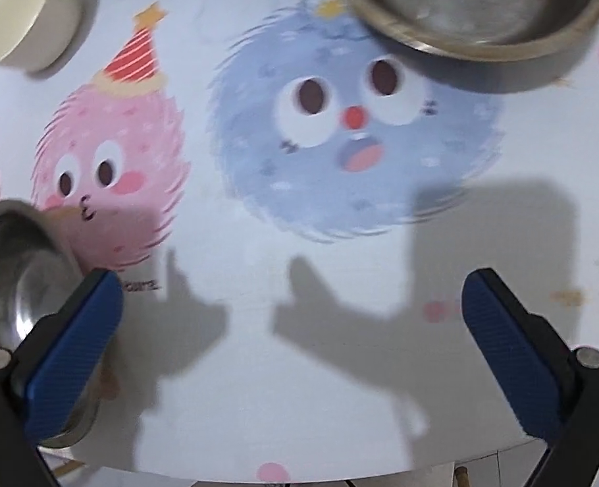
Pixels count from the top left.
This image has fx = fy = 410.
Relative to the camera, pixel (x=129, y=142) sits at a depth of 27.0 cm.
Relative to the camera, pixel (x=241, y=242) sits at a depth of 24.7 cm.
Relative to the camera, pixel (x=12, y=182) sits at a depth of 30.8 cm.
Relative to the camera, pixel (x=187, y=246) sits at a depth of 25.7 cm.
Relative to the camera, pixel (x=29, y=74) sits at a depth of 30.9 cm.
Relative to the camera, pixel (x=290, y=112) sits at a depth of 23.8 cm.
